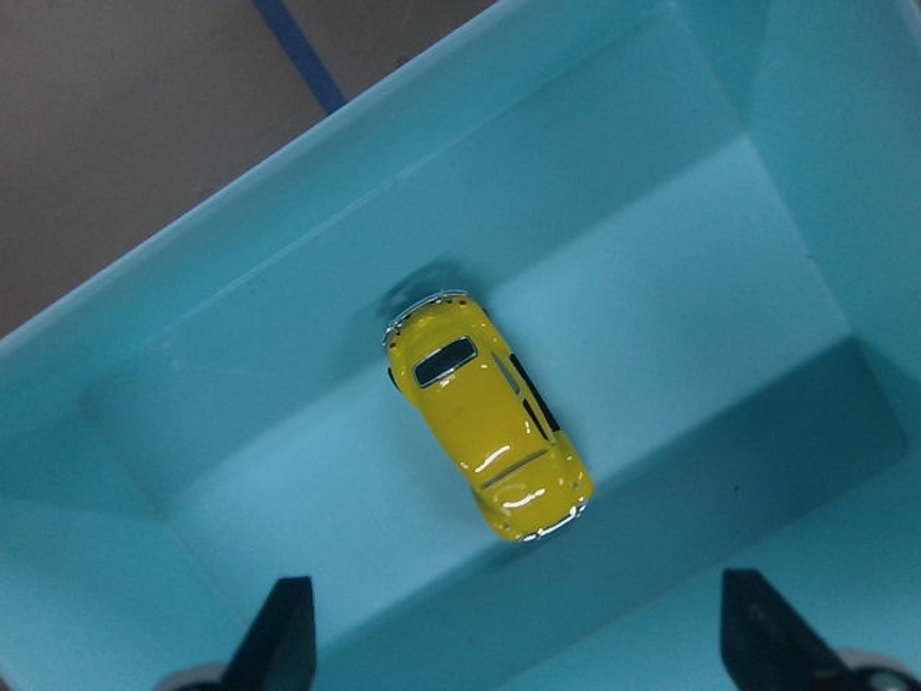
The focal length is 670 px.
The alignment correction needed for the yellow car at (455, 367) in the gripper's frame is 1.5 centimetres to the left and 4.2 centimetres up.
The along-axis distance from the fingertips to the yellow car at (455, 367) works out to 9.3 centimetres.
